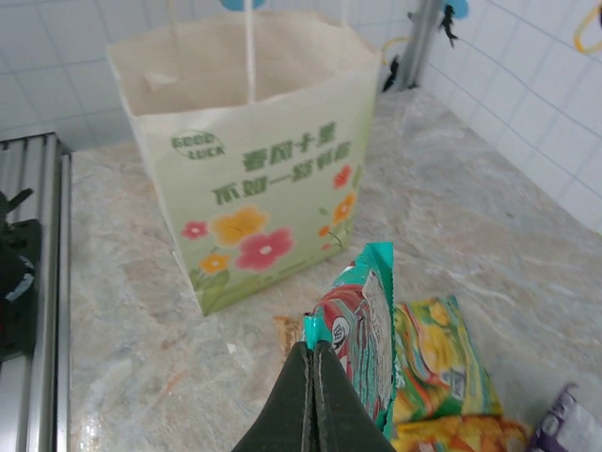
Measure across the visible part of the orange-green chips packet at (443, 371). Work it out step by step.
Physical size ≈ 12.3 cm
Opposite edges: (437, 299), (447, 415)
Size in the image = √((447 − 437)² + (415 − 299)²) = 116 px
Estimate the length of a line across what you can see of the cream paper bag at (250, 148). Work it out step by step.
Physical size ≈ 19.5 cm
Opposite edges: (153, 182), (373, 105)
Size in the image = √((373 − 153)² + (182 − 105)²) = 233 px
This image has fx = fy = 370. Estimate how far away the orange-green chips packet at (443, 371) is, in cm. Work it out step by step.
Depth = focal length × physical size ÷ size in the image = 370 × 12.3 ÷ 116 = 39.2 cm
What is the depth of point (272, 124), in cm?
26.4
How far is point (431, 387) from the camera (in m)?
0.358
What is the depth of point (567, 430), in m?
0.333
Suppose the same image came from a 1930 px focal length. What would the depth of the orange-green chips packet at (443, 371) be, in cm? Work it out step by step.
Depth = focal length × physical size ÷ size in the image = 1930 × 12.3 ÷ 116 = 204.6 cm
